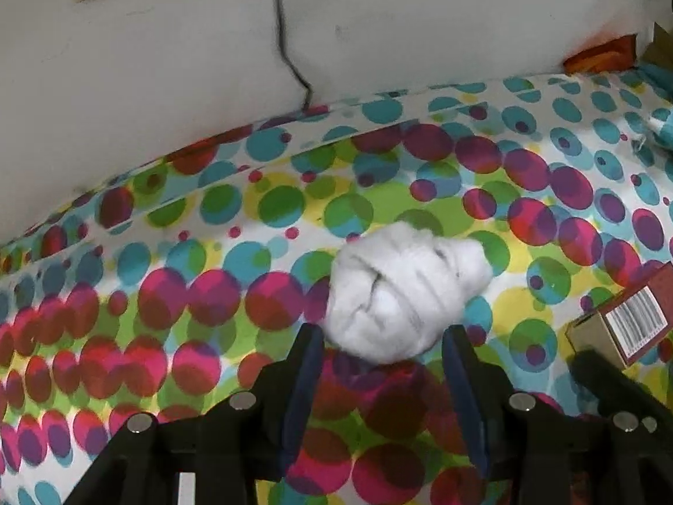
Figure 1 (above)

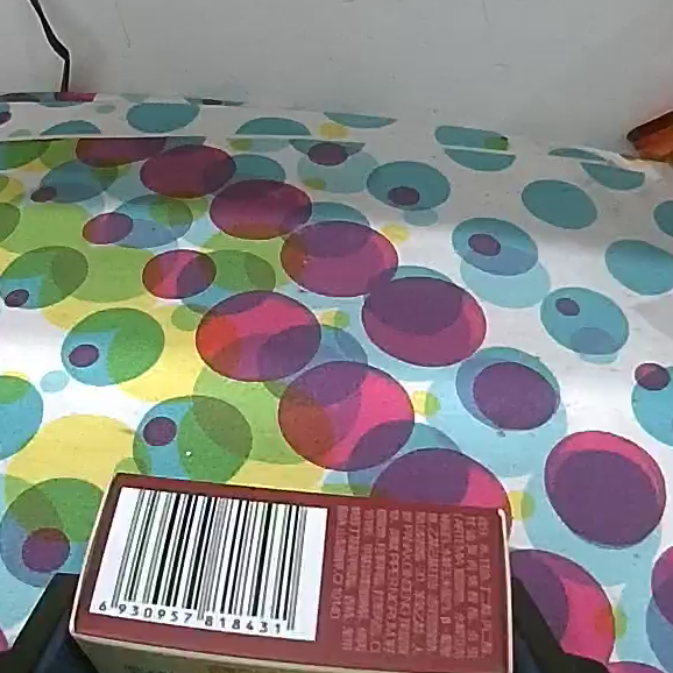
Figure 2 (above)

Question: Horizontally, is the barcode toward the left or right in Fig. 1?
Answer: right

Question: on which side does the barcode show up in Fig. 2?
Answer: left

